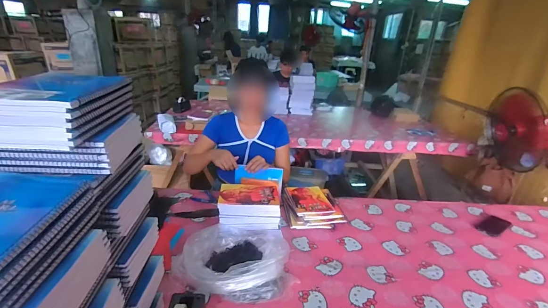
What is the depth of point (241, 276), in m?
0.827
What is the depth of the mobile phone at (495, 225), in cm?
120.0
